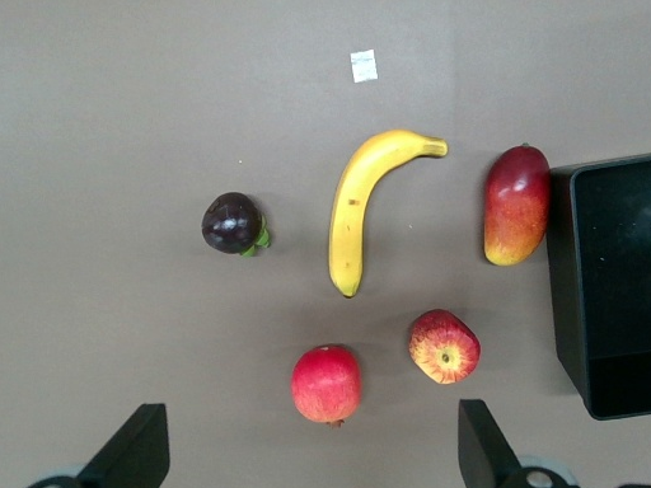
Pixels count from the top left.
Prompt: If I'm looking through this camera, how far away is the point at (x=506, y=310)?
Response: ~540 mm

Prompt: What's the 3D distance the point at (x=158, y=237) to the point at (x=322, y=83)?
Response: ~245 mm

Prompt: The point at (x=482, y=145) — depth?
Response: ~503 mm

